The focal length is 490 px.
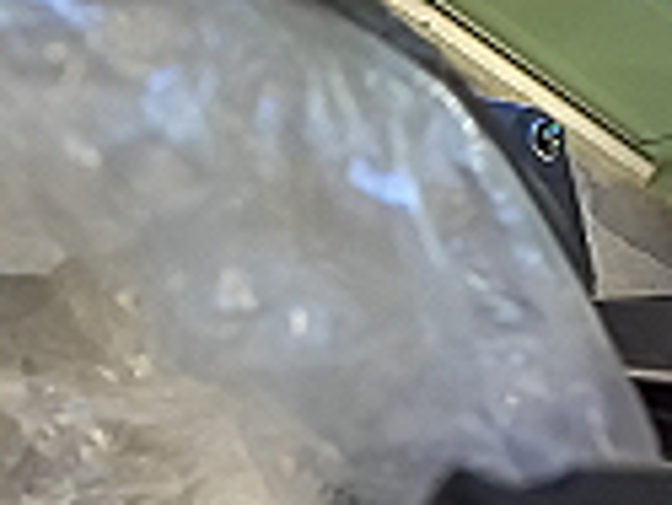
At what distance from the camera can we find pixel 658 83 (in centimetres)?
105.2

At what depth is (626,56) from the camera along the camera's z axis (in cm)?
104.3

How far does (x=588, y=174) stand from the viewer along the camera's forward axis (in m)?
1.148

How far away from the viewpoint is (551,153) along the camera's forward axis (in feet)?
2.204

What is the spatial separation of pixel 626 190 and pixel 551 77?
31.6 centimetres

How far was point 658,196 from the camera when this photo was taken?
1.217m

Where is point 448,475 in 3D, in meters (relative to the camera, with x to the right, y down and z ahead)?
(0.034, 0.069, 0.153)

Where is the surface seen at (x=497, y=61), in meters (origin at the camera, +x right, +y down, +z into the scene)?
(0.340, -0.407, 1.063)

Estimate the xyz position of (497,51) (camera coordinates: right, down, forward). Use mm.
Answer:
(346, -437, 1082)

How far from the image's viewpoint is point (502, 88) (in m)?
1.036

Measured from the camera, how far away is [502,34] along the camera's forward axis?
1.084 metres

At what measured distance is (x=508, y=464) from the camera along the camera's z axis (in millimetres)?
150

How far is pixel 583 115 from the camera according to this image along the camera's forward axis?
3.737 ft
